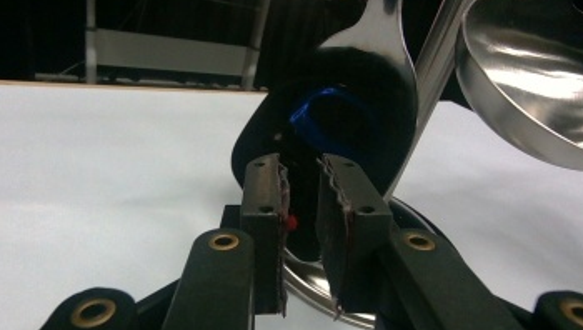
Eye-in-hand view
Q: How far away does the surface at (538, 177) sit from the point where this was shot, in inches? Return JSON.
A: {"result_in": 18.0}
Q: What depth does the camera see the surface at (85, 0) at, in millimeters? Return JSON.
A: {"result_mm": 1405}
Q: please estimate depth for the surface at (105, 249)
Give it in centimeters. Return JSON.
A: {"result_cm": 17.2}
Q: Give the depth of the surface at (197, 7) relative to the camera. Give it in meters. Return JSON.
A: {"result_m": 1.573}
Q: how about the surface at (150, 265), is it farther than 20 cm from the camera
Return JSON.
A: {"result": false}
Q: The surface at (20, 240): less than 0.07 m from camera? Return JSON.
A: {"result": false}
